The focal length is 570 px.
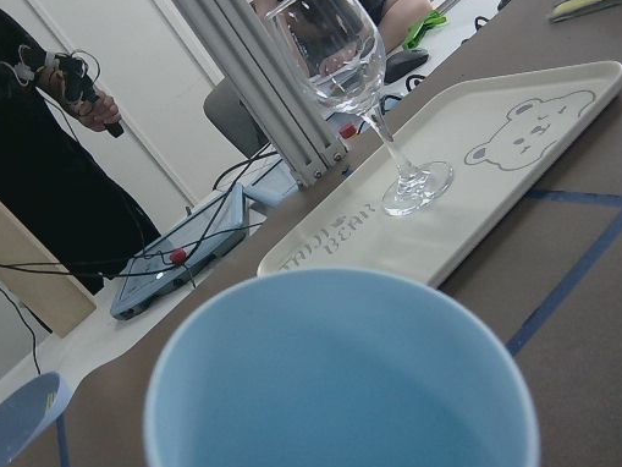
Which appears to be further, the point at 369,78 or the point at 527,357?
the point at 369,78

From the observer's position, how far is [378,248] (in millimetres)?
470

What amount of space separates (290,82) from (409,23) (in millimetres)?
830

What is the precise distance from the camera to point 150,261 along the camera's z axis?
3.564 feet

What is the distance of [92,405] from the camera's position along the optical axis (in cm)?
55.8

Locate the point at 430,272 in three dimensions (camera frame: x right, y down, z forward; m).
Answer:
(0.084, 0.027, 0.403)

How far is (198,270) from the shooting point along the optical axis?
95.3cm

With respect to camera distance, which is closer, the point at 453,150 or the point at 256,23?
the point at 453,150

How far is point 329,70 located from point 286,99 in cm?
19.8

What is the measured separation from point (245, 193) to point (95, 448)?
63.4 centimetres

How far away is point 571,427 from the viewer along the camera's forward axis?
259 mm

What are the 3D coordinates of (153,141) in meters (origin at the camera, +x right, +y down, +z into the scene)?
(-0.681, -0.399, 2.420)

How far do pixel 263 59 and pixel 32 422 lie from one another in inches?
21.77

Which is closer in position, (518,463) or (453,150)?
(518,463)

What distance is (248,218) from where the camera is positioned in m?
0.996

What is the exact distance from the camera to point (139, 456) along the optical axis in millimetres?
442

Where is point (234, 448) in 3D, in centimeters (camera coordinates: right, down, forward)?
(-2.3, 6.4, 17.1)

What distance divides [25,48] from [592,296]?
1.107 meters

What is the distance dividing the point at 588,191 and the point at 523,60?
278 mm

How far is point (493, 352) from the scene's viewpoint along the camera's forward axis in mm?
152

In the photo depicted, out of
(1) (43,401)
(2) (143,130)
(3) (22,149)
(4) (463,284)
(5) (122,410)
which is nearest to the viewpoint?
(4) (463,284)

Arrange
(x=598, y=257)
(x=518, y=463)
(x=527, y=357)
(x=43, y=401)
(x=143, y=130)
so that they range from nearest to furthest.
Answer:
(x=518, y=463)
(x=527, y=357)
(x=598, y=257)
(x=43, y=401)
(x=143, y=130)

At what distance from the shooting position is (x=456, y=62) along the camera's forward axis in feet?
2.354
